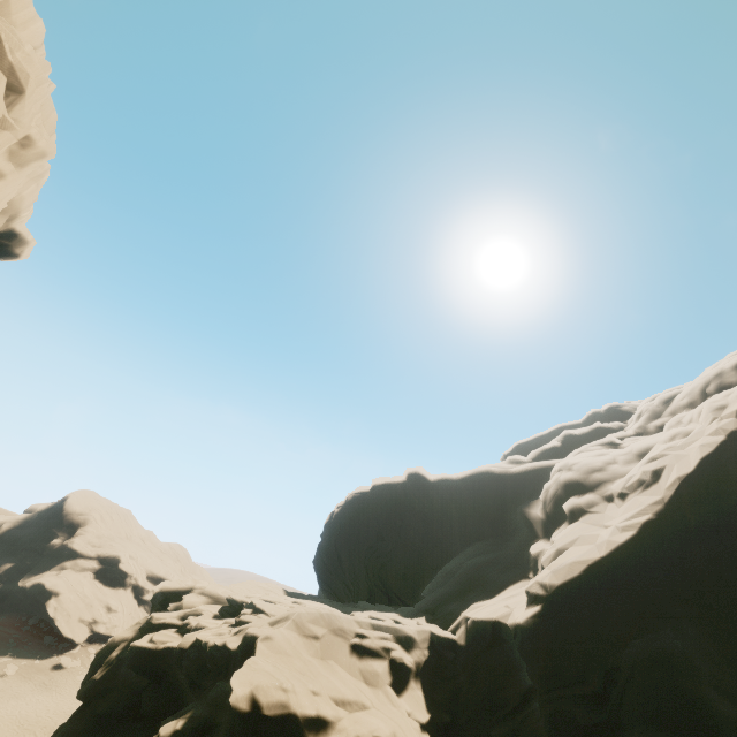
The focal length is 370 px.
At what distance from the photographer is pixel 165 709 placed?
653 inches

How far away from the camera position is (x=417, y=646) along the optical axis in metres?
16.7

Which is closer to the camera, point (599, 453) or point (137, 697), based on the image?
point (137, 697)

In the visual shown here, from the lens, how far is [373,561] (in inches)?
1332

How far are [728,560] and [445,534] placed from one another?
21220 mm

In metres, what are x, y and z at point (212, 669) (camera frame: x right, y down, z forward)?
(-6.06, 11.70, 14.32)

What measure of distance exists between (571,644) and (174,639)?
1801 cm

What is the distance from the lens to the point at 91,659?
169ft

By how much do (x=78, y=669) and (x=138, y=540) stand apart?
31.3 meters

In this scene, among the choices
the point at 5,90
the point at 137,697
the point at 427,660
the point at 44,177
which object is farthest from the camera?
the point at 44,177

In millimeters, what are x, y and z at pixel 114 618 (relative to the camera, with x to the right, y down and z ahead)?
(-39707, 39167, 57625)

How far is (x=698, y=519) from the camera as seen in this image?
52.4 feet

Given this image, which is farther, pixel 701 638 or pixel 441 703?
pixel 441 703

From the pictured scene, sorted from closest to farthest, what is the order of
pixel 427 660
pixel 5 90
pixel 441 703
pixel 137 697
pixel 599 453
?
pixel 441 703
pixel 427 660
pixel 137 697
pixel 5 90
pixel 599 453

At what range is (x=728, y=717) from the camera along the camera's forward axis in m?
10.5

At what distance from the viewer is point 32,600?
55781mm

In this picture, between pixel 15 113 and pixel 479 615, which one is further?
pixel 15 113

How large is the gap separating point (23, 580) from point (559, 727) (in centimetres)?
8010

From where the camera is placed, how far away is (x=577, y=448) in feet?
111

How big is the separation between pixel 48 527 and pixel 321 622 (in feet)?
277

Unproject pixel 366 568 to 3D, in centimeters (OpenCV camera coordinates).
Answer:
(-16, 1840, 3394)

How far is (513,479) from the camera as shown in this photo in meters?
30.7

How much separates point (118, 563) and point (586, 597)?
77862 millimetres
